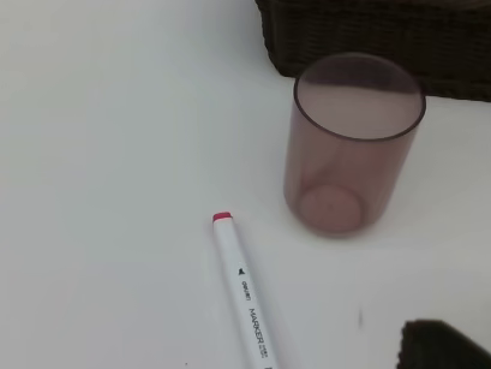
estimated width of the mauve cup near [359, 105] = 2.3 inches
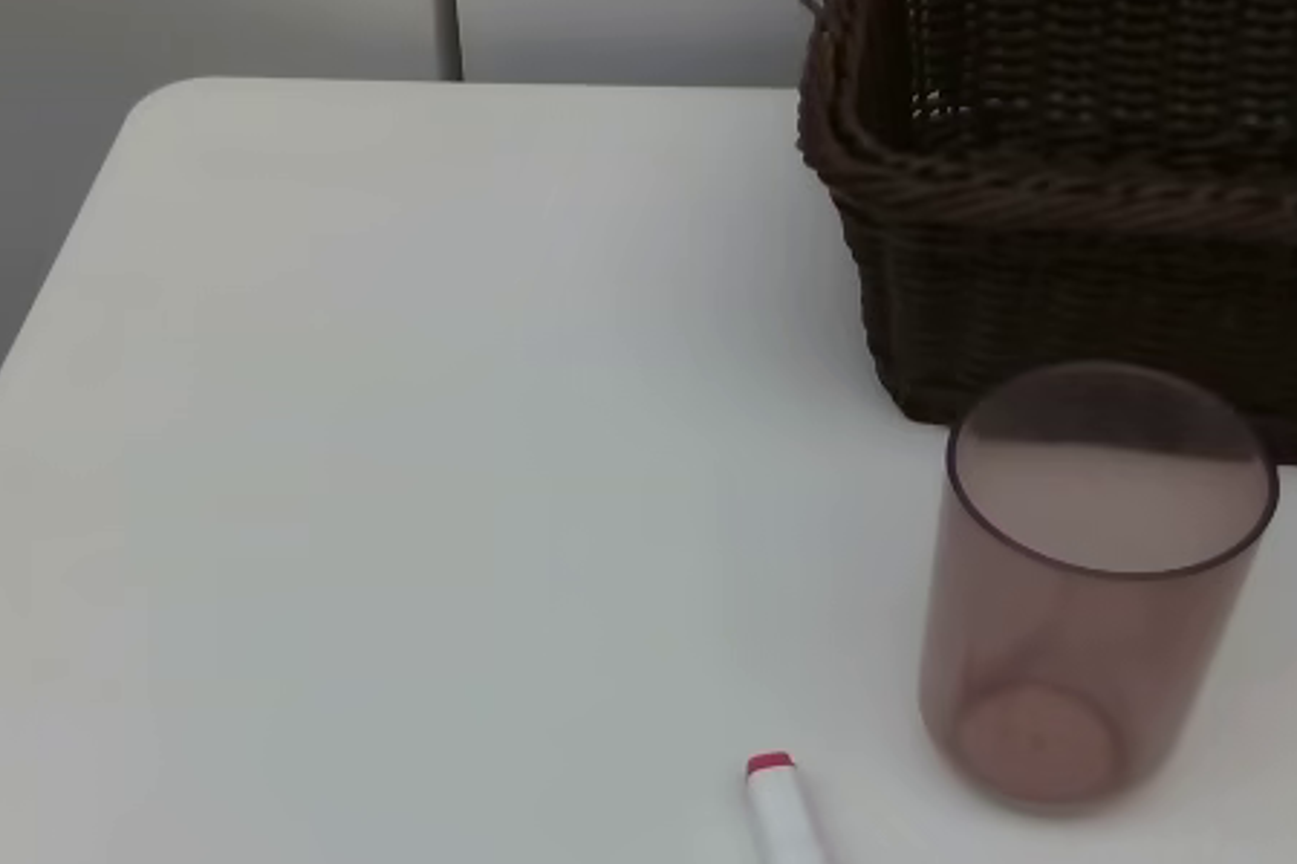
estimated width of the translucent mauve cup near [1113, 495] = 2.6 inches
